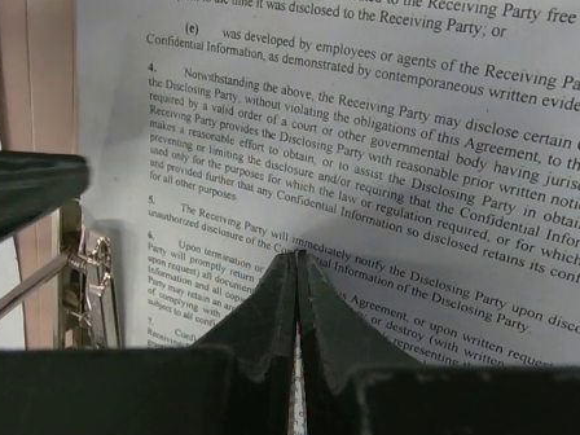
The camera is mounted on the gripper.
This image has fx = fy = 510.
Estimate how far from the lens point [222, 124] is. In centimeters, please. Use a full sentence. Seen from the camera, point [222, 124] lies at a depth of 14.8 cm.
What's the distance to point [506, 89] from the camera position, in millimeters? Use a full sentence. The range from the camera to point [506, 89] is 111 mm.
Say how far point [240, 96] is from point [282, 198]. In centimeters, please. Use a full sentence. The distance of point [240, 96] from point [282, 198] is about 3.1 cm.
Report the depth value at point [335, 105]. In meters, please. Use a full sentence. From the lens, point [335, 105] is about 0.131 m away.
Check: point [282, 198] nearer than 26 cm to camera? Yep
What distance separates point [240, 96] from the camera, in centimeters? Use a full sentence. The camera sees point [240, 96] at a depth of 14.3 cm.
